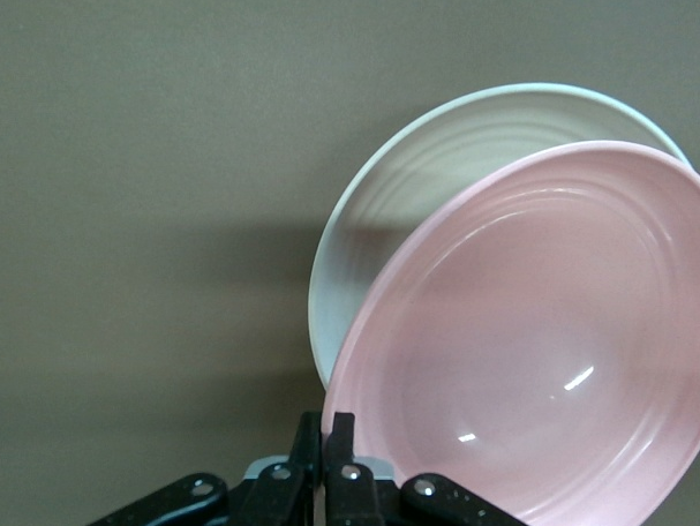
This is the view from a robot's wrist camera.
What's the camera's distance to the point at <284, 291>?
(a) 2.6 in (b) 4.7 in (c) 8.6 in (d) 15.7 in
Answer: c
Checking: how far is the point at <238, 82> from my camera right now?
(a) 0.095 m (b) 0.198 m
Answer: b
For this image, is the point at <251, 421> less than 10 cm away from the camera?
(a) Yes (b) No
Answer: b
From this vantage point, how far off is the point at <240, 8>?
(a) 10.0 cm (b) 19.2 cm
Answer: b
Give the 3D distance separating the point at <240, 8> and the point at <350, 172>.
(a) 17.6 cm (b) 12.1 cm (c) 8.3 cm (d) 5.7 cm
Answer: c
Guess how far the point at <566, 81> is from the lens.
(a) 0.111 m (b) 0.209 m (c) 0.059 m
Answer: b
